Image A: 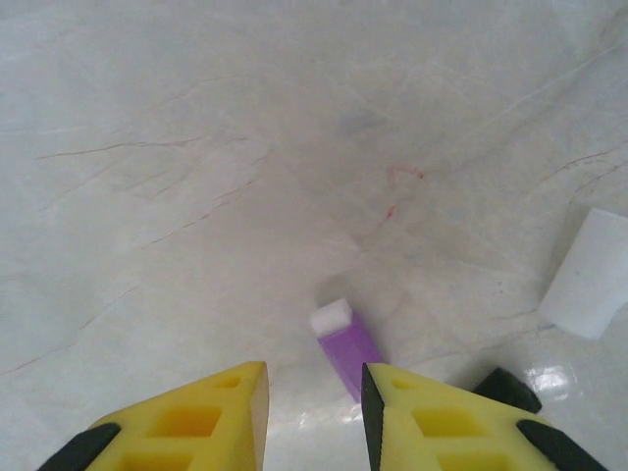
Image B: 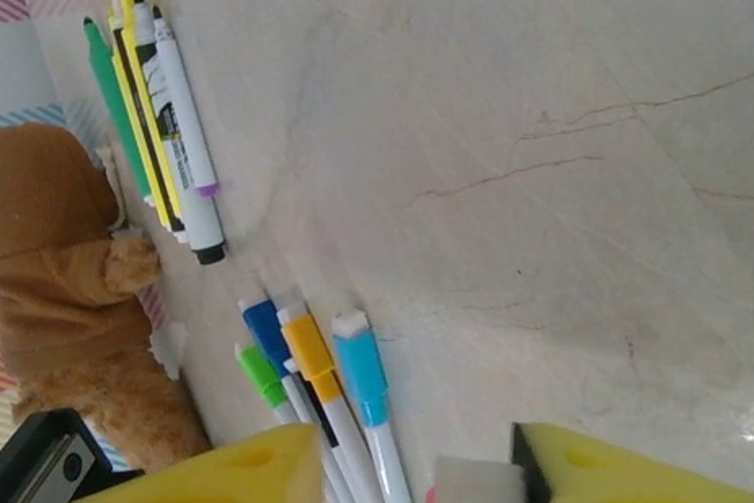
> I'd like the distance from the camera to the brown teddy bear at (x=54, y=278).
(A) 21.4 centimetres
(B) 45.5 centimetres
(B)
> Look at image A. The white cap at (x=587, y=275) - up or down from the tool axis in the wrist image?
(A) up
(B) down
(A)
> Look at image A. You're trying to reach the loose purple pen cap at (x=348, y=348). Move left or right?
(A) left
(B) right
(B)
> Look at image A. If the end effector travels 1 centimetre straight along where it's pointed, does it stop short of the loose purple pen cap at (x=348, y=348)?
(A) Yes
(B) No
(A)
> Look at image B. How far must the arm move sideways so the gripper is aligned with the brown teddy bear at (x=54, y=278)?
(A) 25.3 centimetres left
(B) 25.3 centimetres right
(A)
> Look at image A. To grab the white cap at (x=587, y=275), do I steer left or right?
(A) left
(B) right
(B)
